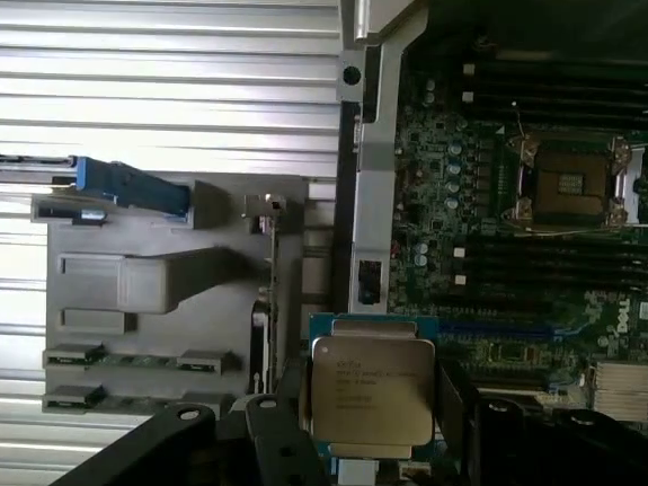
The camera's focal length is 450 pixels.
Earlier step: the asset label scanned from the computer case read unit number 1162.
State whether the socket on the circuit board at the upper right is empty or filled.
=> Empty, no chip fitted
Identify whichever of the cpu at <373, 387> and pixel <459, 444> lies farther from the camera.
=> cpu at <373, 387>
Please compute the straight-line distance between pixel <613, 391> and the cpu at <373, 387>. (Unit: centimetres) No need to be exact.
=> 30
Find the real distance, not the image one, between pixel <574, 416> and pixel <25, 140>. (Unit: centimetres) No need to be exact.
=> 44
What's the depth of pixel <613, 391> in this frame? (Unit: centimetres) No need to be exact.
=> 34
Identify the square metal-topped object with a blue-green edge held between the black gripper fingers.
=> It is a computer processor.
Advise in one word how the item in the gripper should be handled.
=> Gently
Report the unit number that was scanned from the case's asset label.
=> Unit number 1162
